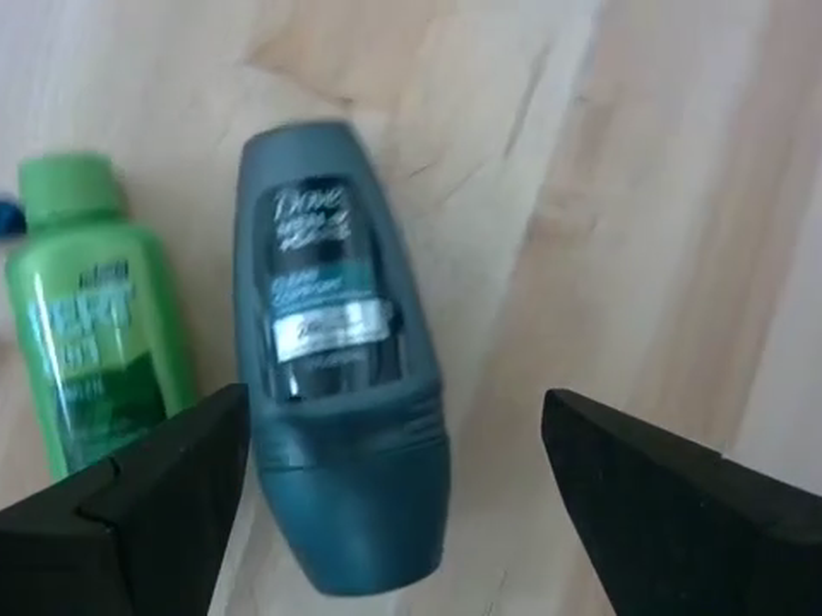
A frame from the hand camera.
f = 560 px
* **the grey oval bottle approach-axis distance ahead of gripper:** 10 mm
* **required vertical fingertip shift to the grey oval bottle, wrist frame:** 10 mm up
* **planar gripper move to the green tube:** 69 mm left, then 9 mm up
* **the grey oval bottle left/right of gripper:** left
* **the green tube depth along approach from the gripper tips:** 22 mm
